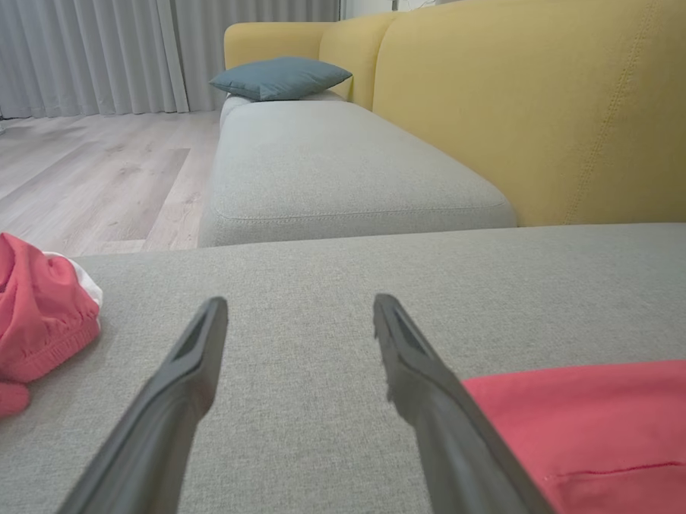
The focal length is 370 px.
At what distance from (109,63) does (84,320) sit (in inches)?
148.77

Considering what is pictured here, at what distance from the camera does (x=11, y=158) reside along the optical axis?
1.972 metres

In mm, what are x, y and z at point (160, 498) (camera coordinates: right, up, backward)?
(-30, -40, -56)

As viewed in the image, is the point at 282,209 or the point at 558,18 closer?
the point at 282,209

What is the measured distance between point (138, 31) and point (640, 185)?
3.707 m

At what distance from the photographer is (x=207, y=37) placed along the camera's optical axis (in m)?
3.184

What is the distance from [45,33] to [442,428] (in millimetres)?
4196

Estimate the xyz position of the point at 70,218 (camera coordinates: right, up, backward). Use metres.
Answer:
(-1.042, 0.152, -1.302)

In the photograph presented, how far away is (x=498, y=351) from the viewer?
278mm

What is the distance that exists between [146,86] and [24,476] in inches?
149.80

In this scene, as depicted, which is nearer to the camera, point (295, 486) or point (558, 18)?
point (295, 486)

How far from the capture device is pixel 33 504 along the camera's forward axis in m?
0.162

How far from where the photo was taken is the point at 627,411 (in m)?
0.219

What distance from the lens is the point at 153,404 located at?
6.4 centimetres

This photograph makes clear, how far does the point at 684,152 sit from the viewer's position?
0.625 m

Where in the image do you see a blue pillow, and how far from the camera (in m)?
(276, 75), 1.581 m

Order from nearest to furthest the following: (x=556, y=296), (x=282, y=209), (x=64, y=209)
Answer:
(x=556, y=296) < (x=282, y=209) < (x=64, y=209)

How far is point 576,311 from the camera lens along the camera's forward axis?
1.063 feet
